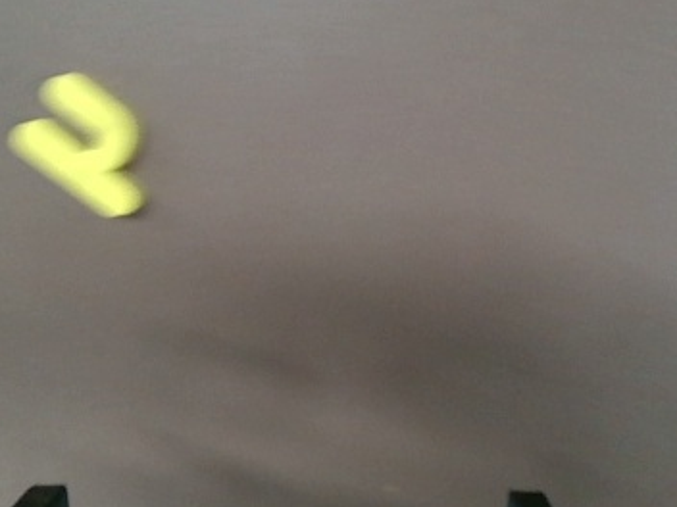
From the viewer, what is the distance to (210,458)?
0.211 meters

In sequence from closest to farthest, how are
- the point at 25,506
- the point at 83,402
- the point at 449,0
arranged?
the point at 25,506, the point at 449,0, the point at 83,402

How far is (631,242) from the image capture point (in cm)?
19.7

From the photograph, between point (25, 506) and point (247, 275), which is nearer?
point (25, 506)

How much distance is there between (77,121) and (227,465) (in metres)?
0.103

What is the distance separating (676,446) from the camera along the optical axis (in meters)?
0.209

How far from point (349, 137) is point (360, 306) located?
45mm

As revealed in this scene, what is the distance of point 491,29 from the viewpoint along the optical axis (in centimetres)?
18.6

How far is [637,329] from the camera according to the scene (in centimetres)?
20.2

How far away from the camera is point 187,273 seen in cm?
20.0

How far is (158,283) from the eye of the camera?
20.0 cm

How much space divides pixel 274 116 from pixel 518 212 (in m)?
0.068

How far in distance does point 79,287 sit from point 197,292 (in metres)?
0.032

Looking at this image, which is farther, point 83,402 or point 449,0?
point 83,402

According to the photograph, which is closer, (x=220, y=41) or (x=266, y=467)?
(x=220, y=41)

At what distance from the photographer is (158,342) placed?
20.4 cm

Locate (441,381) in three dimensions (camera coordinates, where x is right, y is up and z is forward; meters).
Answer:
(0.028, -0.035, 0.205)

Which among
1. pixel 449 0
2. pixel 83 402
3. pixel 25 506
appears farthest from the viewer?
pixel 83 402

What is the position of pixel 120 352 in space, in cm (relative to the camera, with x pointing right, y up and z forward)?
(-6.0, -2.7, 20.5)

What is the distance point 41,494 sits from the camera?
0.143 m

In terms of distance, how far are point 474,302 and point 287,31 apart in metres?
0.086

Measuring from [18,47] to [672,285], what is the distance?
18.2cm

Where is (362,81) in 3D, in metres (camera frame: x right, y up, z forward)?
(0.006, 0.044, 0.189)
